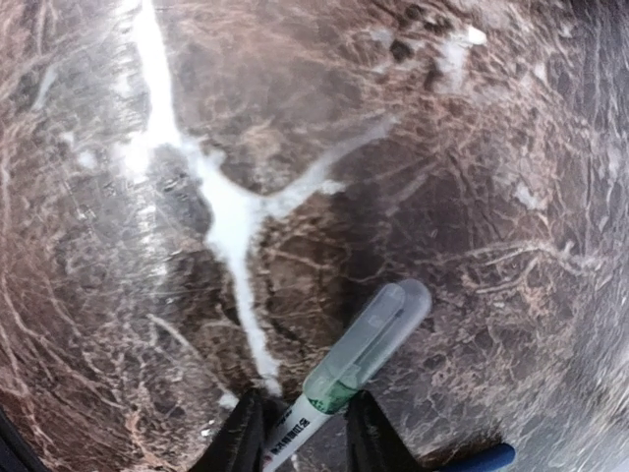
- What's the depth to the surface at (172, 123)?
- 7 centimetres from the camera.
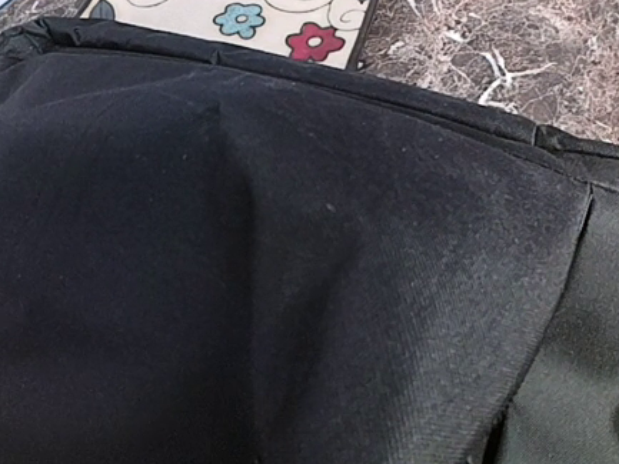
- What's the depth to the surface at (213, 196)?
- 16 centimetres from the camera.
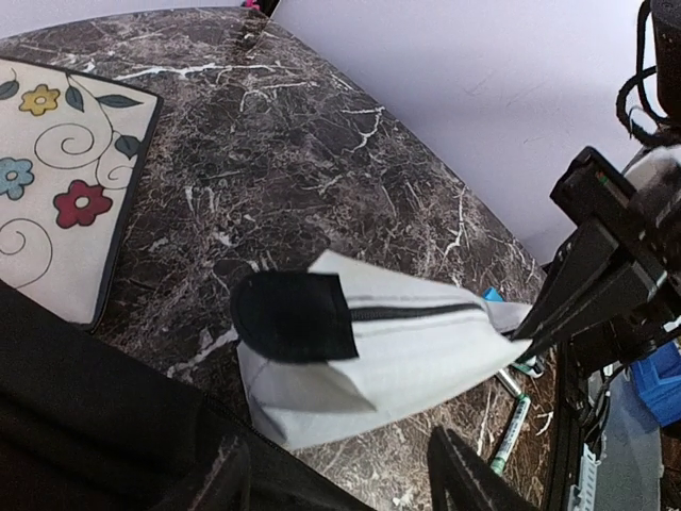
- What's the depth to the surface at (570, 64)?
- 42 centimetres from the camera.
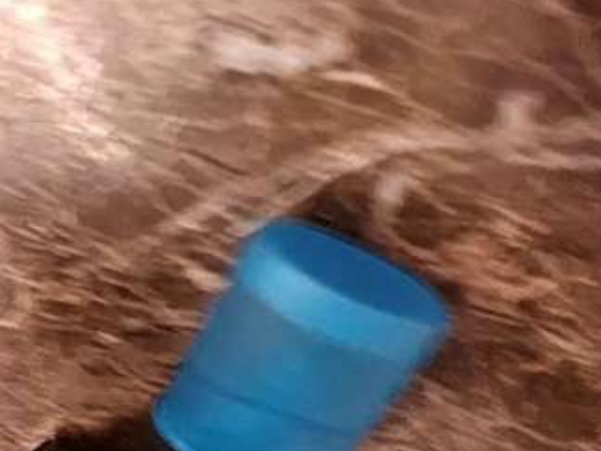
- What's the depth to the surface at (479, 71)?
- 7 centimetres from the camera.
